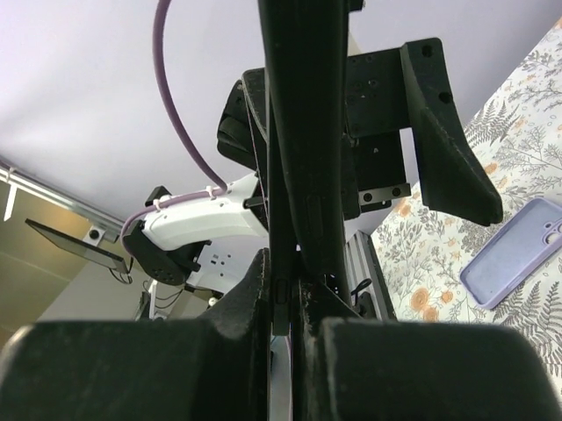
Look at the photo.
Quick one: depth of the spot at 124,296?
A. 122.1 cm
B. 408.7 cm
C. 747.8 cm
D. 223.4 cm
D
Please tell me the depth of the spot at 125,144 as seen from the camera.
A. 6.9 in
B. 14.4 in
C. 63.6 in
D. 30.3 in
D
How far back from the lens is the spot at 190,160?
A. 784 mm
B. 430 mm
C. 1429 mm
A
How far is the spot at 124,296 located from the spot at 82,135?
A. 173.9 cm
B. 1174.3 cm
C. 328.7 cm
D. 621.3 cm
A
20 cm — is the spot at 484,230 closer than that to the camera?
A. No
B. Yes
A
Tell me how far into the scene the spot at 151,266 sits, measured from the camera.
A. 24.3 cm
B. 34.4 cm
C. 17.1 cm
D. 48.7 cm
D
